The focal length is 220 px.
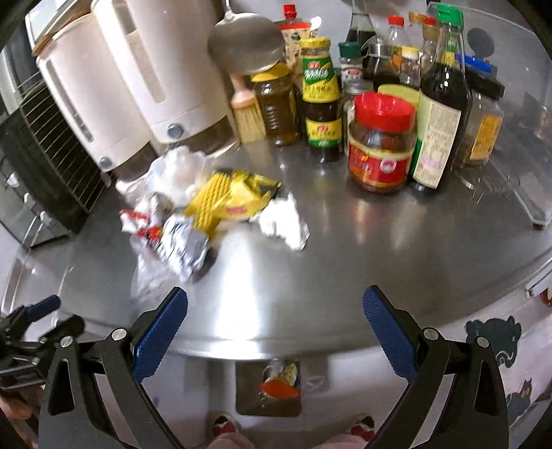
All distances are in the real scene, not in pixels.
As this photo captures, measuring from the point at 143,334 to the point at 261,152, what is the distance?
0.345m

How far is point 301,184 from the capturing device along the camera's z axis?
0.296 m

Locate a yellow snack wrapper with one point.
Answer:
(231, 198)

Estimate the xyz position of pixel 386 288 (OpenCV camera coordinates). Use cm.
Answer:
(10.8, 6.1, 18.5)

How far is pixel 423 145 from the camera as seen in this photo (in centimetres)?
19.9

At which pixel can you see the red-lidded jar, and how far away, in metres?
[381, 141], 0.196 metres

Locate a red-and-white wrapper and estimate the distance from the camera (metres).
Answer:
(141, 224), 0.238 metres

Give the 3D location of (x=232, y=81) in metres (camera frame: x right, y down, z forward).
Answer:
(-0.073, -0.242, 0.303)

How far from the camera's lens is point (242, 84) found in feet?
1.011

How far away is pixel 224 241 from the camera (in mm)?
259

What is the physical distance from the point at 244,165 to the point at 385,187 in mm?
223

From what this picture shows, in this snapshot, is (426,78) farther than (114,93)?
No

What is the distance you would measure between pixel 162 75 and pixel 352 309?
0.370 m

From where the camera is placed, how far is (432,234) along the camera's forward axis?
20.6 cm

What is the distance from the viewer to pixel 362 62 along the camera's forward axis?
0.244 m

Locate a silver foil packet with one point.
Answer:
(183,245)

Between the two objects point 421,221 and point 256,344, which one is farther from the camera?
point 421,221

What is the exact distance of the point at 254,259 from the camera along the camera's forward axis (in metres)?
0.235

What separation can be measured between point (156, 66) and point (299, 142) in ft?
0.883

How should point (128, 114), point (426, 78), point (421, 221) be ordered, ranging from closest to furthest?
point (426, 78) → point (421, 221) → point (128, 114)

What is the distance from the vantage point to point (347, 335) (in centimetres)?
16.7

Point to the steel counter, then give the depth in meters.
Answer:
(379, 251), 0.211 meters
